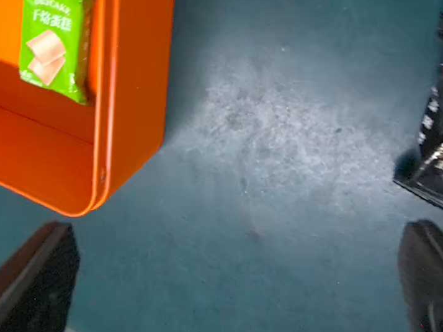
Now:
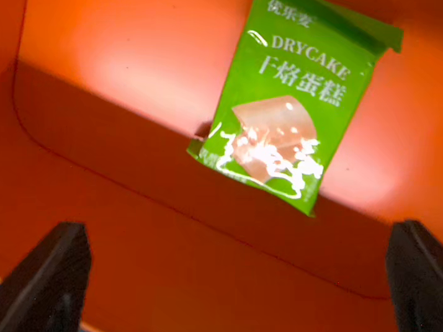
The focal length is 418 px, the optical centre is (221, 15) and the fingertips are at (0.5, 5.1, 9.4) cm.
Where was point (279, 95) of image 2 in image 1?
[44, 30]
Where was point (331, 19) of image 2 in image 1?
out of view
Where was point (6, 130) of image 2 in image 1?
out of view
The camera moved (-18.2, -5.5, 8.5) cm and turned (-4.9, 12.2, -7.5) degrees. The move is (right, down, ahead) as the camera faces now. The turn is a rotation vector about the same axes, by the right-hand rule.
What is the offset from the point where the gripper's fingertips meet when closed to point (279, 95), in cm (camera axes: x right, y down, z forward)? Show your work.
In image 1: (44, 30)
Lens distortion: small
Without the rotation = (44, 30) rotated by (4.9, -12.2, 7.5) degrees = (-72, -39)
Parallax in x = -72 - 279 = -351 px
Pixels from centre = -72 - 221 = -293 px
Depth = (focal length * move right - pixels from centre * move ahead) / parallax = (418 * (-18.2) - (-293) * 8.5) / (-351) = (-7607.6 - (-2490.5)) / (-351) = -5117.1 / (-351) = 14.6 cm
Right of the camera ~ 2.0 cm
Down from the camera ~ 2.6 cm
From the fingertips = (right, down, depth) - fingertips = (2.0, 2.6, 14.6) - (0.5, 5.1, 9.4) = (1.5, -2.5, 5.2) cm
Between the fingers? no
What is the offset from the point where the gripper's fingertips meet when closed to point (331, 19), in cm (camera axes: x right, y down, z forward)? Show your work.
In image 1: out of view, so can't triangulate
Depth ~ 13.9 cm
Right of the camera = (x - centre x) * depth / focal length = (331 - 221) * 13.9 / 418 = 3.7 cm
Down from the camera = (y - centre y) * depth / focal length = (19 - 15) * 13.9 / 418 = 0.1 cm
From the fingertips = (right, down, depth) - fingertips = (3.7, 0.1, 13.9) - (0.5, 5.1, 9.4) = (3.2, -5.0, 4.5) cm
Between the fingers? no
